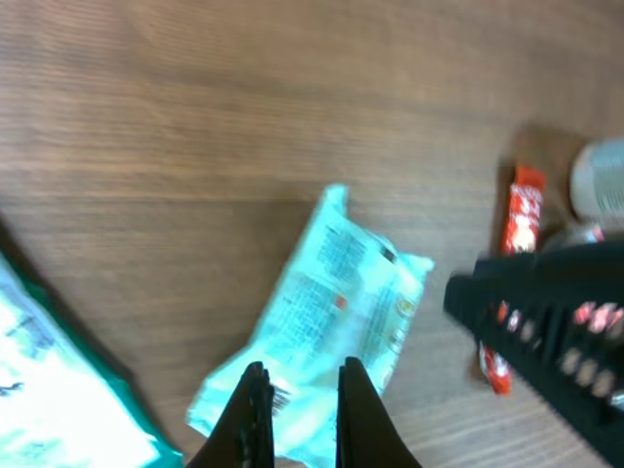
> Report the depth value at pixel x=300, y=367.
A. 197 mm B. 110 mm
A
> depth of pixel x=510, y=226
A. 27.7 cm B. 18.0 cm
A
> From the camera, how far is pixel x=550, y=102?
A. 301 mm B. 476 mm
A
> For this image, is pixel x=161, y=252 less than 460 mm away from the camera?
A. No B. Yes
B
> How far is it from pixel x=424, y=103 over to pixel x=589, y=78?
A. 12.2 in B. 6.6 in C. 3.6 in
B
